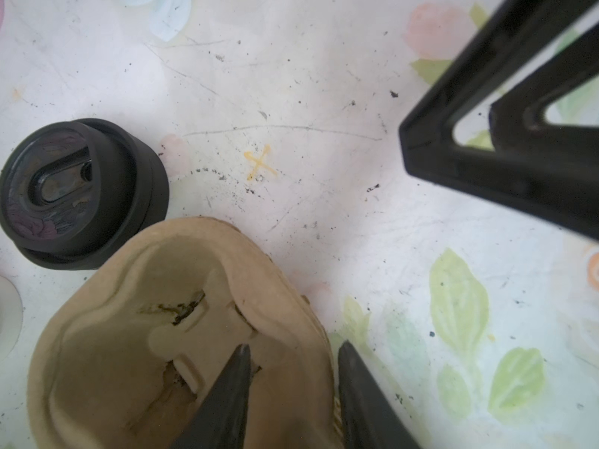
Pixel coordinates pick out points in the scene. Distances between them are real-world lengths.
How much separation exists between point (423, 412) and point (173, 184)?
198mm

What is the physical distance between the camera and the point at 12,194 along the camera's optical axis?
137 mm

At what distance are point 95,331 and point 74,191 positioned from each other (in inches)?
3.07

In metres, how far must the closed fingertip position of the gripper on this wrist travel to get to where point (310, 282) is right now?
0.06

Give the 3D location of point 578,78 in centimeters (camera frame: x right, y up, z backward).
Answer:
(8.0, 3.9, -7.2)

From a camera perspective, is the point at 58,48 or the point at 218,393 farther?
the point at 58,48

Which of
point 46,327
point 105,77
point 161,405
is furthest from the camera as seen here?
point 105,77

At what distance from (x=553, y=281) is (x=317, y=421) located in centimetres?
14.7

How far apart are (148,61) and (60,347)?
182mm

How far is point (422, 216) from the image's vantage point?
5.97 inches

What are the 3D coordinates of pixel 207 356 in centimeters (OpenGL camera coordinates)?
(-4.9, -6.5, -13.5)

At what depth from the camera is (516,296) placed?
0.467ft

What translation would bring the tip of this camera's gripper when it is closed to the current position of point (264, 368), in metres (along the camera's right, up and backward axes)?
(-0.014, -0.015, -0.024)

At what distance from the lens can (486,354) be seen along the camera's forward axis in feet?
0.46

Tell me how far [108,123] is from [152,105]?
37 millimetres

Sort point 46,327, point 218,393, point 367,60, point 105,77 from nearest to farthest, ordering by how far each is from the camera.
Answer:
point 218,393 < point 46,327 < point 367,60 < point 105,77

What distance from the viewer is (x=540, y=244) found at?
0.471 ft

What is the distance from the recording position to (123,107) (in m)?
0.18

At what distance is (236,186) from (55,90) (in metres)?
0.17

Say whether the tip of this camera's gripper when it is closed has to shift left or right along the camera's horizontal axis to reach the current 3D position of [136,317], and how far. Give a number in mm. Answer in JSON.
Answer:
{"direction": "left", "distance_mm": 70}

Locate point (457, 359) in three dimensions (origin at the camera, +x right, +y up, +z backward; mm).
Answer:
(87, -69, -142)

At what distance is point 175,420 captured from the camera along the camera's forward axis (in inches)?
4.68

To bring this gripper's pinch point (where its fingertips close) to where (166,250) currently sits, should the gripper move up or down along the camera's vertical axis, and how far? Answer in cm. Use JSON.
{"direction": "up", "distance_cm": 3.8}

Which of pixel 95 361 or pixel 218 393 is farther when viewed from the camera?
pixel 95 361

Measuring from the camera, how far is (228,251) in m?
0.10

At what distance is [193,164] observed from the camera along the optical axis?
171 millimetres

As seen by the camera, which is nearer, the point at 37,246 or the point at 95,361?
the point at 95,361
